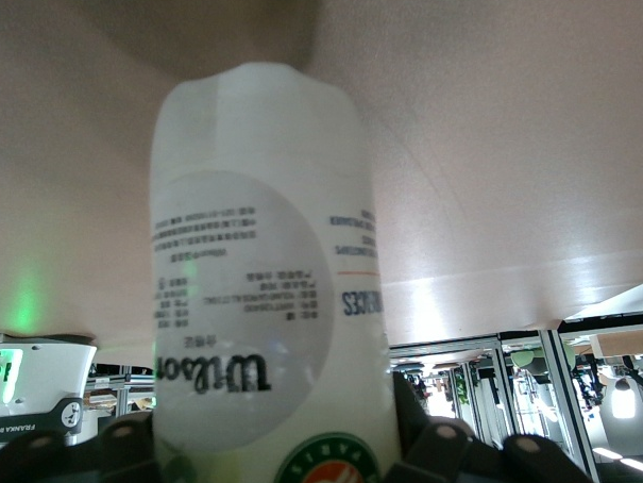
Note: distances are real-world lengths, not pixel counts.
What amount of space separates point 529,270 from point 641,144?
0.293 meters

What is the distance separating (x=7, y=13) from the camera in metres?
0.132

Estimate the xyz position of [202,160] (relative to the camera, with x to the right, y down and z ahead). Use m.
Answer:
(-0.033, -0.023, 0.114)

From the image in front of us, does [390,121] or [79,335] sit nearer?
[390,121]

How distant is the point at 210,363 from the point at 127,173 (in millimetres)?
161

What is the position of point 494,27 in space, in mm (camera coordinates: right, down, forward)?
(64, -80, 152)

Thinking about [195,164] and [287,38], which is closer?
[195,164]

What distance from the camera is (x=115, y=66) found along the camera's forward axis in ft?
0.509

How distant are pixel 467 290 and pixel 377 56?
0.488 m

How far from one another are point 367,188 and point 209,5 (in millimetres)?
80

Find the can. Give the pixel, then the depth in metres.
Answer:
[261, 293], 0.103 metres

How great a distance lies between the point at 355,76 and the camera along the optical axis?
0.170 meters

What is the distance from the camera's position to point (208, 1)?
13.4 centimetres

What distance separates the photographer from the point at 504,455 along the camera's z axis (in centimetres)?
10.7

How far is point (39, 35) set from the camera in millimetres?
140

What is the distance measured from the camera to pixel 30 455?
10.0 cm

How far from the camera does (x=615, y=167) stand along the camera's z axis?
268mm

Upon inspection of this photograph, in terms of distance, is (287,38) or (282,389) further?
(287,38)
